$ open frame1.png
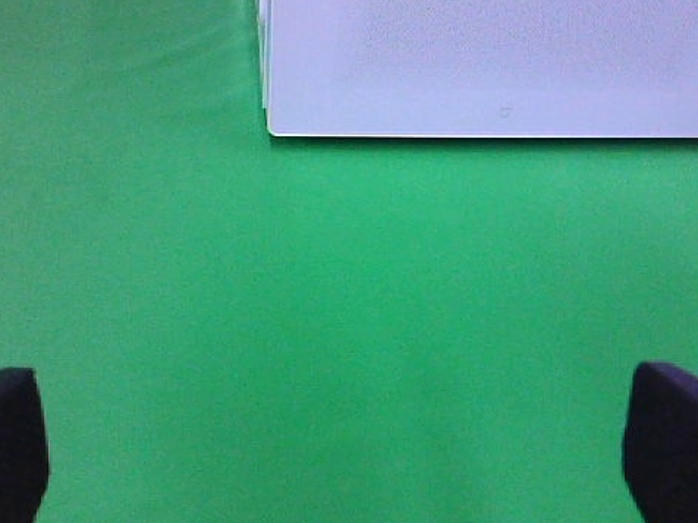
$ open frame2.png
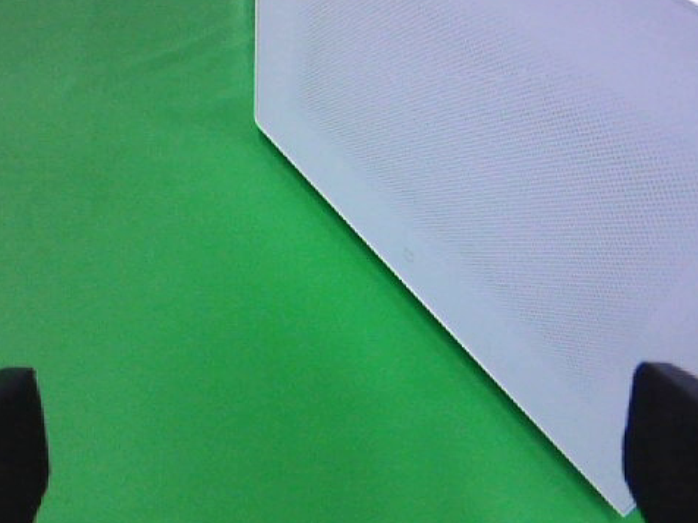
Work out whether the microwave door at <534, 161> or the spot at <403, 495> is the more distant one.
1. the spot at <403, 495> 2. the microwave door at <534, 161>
1.
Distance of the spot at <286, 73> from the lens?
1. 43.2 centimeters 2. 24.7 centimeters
1.
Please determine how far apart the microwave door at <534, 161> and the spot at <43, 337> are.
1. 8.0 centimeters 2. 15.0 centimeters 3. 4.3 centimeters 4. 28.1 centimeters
4.
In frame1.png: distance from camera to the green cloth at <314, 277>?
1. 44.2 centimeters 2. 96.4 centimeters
1.
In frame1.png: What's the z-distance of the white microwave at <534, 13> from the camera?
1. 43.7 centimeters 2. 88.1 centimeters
1.
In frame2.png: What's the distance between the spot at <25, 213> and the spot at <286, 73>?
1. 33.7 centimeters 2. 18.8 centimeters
2.
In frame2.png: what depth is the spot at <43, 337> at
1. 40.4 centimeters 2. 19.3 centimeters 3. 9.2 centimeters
1.
